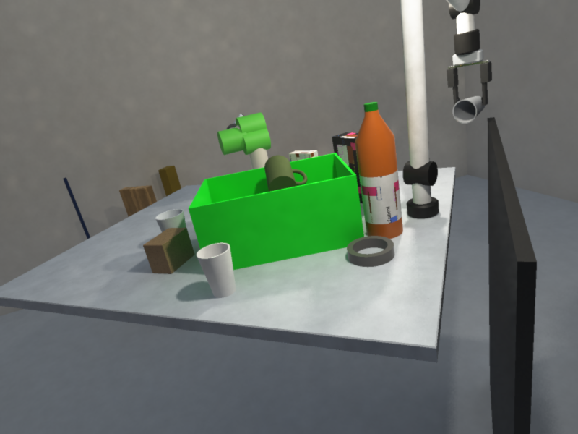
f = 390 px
- point (217, 427) depth from viewpoint (feet): 5.5
- camera-to-box at (169, 250) distance (feet): 3.2
- depth at the bottle at (378, 175) (feet): 2.9
- farther from camera (the cup at (218, 268) vs point (219, 422)): point (219, 422)
